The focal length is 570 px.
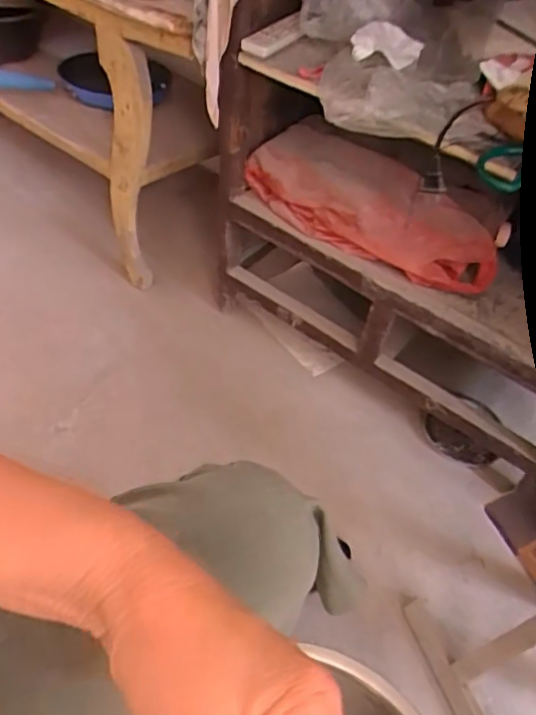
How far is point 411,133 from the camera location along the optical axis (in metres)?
0.665

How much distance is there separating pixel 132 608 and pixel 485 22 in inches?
31.37

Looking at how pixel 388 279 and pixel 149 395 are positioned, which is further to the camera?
pixel 149 395

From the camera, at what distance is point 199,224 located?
1.152 m

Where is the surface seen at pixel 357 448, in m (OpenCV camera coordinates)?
(0.148, 0.151, 0.948)

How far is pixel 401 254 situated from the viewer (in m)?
0.821

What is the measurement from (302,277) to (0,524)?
3.501 feet

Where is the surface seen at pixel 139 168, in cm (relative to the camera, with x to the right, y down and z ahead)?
(-21.9, -32.4, 97.9)

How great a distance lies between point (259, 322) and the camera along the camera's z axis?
1.072 metres

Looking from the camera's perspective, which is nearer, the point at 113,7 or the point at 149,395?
the point at 113,7

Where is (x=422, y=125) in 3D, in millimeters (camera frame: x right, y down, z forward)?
(181, -270, 666)

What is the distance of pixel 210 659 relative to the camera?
0.626 feet

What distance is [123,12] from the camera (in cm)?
76.9

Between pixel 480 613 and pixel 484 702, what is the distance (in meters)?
0.111

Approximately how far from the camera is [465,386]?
111.4 cm

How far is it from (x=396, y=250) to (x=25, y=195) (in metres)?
0.873

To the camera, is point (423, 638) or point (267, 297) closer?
point (423, 638)

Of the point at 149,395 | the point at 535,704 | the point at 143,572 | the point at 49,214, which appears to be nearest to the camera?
the point at 143,572

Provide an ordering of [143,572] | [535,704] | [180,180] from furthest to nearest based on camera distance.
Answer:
[180,180] → [535,704] → [143,572]

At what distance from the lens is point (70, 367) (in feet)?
3.375

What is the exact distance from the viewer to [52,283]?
1.148 m

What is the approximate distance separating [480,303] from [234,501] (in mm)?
626

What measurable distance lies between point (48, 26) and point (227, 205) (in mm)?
604
